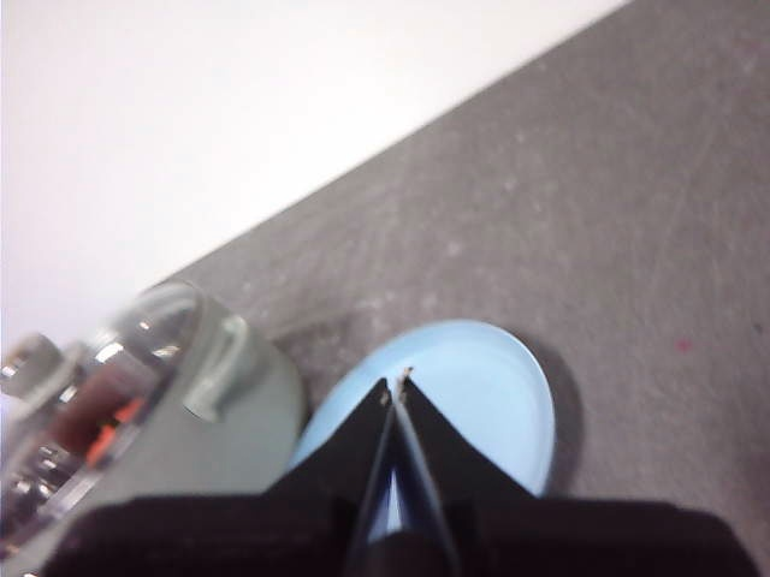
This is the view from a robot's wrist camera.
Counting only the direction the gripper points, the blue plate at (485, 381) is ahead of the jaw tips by 20.3 cm.
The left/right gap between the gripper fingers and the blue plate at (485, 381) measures 6.2 cm right.
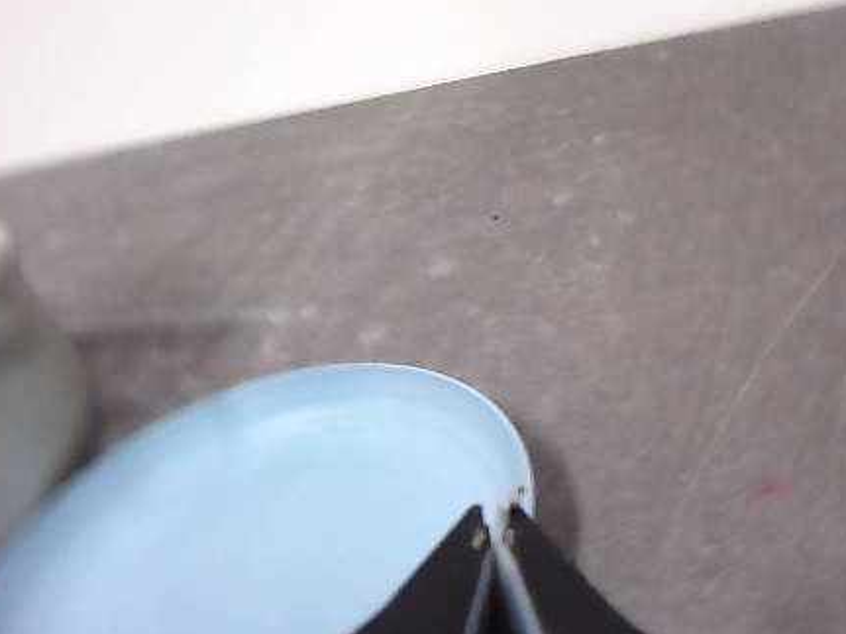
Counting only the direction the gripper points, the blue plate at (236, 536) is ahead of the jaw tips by 17.1 cm.
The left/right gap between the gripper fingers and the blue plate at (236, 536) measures 9.7 cm left.
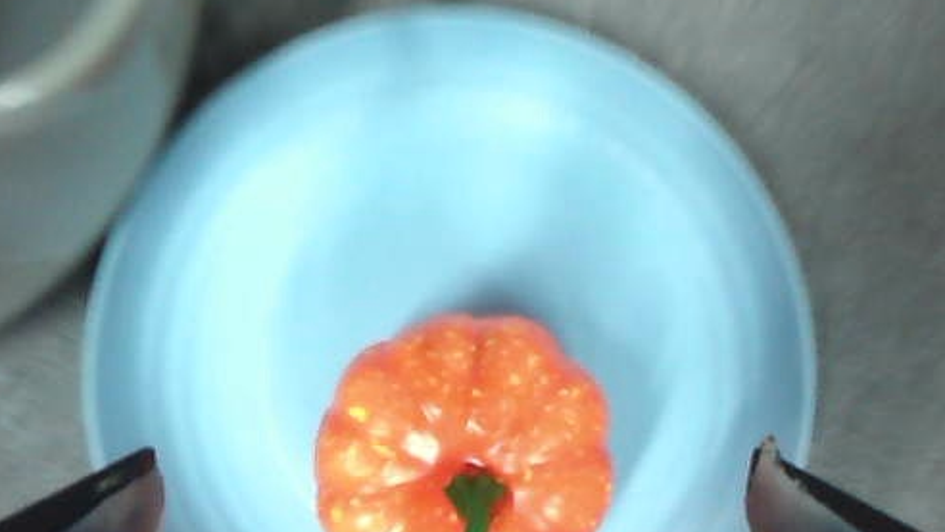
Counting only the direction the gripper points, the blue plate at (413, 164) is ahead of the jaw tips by 14.9 cm.
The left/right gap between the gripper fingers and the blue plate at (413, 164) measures 1.3 cm left.
